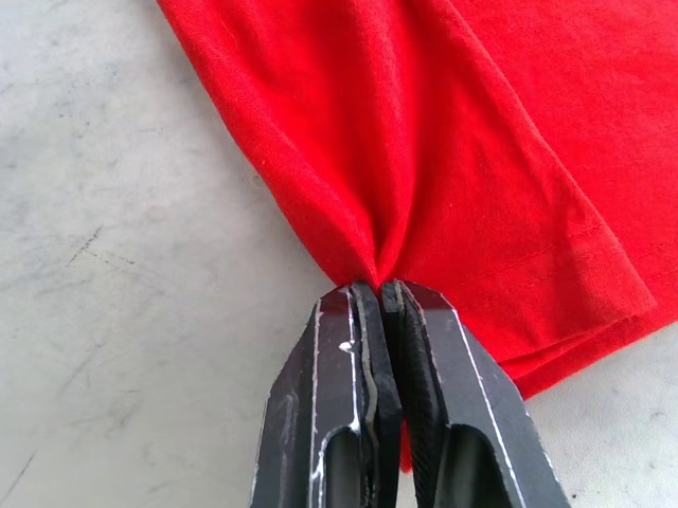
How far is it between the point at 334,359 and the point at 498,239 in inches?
2.16

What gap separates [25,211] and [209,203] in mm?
53

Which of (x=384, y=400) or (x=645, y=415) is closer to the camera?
(x=384, y=400)

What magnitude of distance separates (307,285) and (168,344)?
0.04 m

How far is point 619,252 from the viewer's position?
96mm

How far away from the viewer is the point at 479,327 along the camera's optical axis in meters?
0.09

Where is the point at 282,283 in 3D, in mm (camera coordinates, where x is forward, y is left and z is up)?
(111, 15, -8)

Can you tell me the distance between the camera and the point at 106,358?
106 millimetres

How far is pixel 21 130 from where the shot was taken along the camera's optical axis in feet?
0.41

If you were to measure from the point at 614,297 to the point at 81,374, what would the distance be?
130 mm

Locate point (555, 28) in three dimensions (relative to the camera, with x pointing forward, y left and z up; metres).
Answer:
(0.119, -0.063, 0.066)

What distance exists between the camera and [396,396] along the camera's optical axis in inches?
2.51

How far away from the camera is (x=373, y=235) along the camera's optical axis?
9.8cm

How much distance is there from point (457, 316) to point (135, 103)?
0.379 feet

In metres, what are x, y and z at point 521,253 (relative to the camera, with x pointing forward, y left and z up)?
(0.098, -0.044, 0.000)

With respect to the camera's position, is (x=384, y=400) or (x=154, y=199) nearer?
(x=384, y=400)

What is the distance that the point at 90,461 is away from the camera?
0.10 m

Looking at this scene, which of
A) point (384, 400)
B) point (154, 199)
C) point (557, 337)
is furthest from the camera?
point (154, 199)

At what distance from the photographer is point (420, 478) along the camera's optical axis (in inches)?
2.59

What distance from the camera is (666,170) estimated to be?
0.11 m

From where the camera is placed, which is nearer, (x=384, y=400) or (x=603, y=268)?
(x=384, y=400)

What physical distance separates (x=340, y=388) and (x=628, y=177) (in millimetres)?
96

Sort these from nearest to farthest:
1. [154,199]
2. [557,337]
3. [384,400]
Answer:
[384,400] → [557,337] → [154,199]
